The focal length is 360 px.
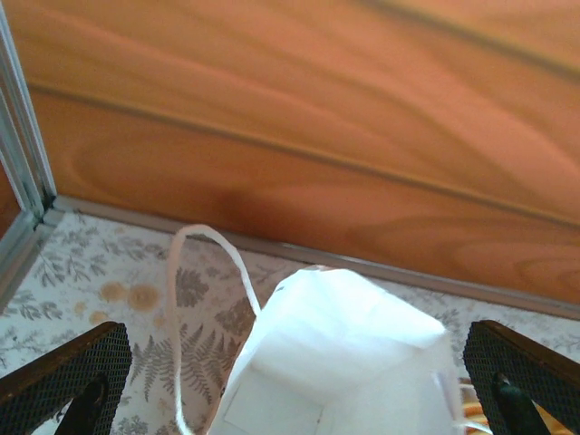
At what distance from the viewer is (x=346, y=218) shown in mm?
578

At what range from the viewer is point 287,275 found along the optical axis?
569 mm

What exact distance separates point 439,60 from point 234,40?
0.221 m

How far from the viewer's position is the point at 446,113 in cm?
43.0

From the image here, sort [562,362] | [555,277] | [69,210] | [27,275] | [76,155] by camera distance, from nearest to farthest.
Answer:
[562,362]
[27,275]
[76,155]
[69,210]
[555,277]

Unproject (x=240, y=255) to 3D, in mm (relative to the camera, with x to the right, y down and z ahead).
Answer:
(-80, 61, 566)

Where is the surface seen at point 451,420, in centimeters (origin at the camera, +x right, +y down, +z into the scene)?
(10.3, 13.1, 22.4)

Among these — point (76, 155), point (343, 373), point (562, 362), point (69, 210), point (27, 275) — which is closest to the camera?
point (562, 362)

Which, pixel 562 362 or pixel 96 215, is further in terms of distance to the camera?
pixel 96 215

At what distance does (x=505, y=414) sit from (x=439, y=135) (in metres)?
0.428

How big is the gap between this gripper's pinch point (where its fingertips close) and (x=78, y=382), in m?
0.052

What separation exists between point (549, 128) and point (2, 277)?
0.722 m

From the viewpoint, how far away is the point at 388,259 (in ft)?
2.140

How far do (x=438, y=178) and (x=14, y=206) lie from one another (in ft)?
2.012

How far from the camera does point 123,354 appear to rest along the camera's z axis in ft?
0.308

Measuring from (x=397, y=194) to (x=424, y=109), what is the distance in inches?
5.68

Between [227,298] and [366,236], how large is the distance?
0.257 m

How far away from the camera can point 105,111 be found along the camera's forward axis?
442 millimetres

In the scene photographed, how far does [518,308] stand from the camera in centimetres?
67.2

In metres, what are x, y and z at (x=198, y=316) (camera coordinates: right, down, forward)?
(-0.127, 0.137, 0.484)

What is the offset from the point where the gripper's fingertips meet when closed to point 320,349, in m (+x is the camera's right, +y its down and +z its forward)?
(0.028, 0.099, 0.256)

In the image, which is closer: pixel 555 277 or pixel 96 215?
pixel 96 215

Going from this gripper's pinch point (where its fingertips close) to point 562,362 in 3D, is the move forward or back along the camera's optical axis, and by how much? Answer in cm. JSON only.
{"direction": "back", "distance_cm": 2.6}

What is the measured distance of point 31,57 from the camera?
39.2 cm

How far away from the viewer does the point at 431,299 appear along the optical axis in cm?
62.2

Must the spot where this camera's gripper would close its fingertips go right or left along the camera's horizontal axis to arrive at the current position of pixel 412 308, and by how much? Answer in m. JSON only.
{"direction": "right", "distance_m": 0.089}

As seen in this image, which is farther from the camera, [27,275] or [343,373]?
[27,275]
